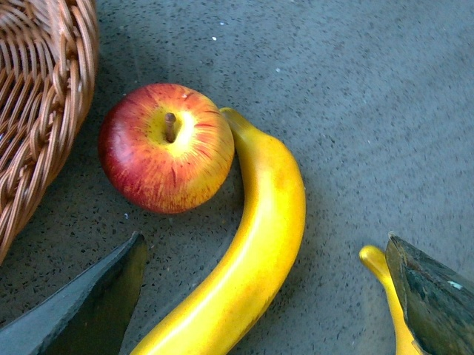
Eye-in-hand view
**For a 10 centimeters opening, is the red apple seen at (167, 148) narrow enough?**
yep

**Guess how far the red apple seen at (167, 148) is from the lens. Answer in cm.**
14.7 centimeters

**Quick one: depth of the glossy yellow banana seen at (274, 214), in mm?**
174 millimeters

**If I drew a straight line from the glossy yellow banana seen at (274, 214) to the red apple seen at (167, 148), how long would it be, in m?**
0.073 meters

